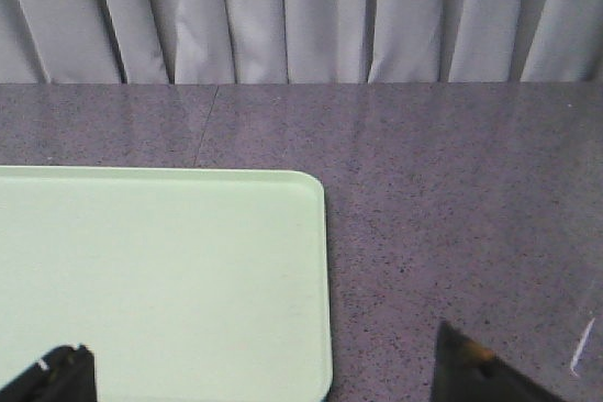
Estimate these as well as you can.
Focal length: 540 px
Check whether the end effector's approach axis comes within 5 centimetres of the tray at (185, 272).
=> No
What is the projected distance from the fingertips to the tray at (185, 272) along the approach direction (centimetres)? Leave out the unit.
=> 28.0
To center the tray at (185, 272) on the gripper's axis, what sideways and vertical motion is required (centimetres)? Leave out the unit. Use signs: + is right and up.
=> -5.4, -10.4
